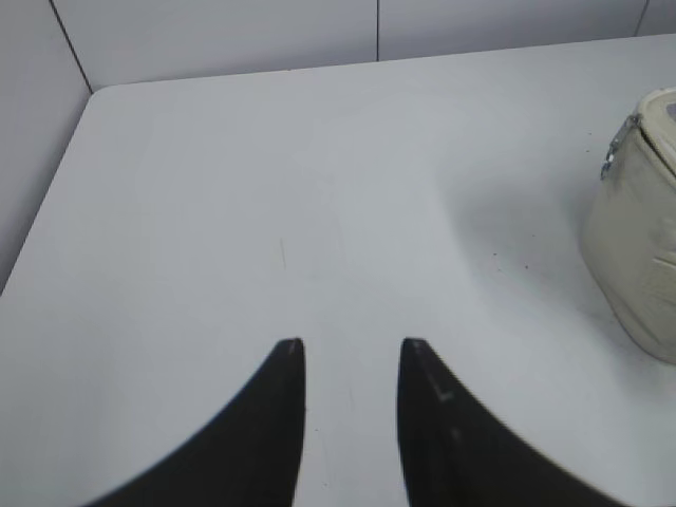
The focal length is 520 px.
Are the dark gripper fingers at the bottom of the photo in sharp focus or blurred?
Blurred, especially toward the bottom.
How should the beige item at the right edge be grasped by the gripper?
Gently, by its soft side.
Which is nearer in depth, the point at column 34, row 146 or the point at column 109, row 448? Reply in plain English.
Of the point at column 34, row 146 and the point at column 109, row 448, the shallower in depth is the point at column 109, row 448.
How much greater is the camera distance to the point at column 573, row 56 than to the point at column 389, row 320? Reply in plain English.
How much farther the point at column 573, row 56 is than the point at column 389, row 320 from the camera: 272 millimetres.
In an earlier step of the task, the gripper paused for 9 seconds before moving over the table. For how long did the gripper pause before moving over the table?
The gripper paused for 9 seconds.
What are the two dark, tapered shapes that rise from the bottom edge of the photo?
They are the fingers of the gripper.
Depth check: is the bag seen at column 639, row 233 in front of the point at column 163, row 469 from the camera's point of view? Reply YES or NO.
NO.
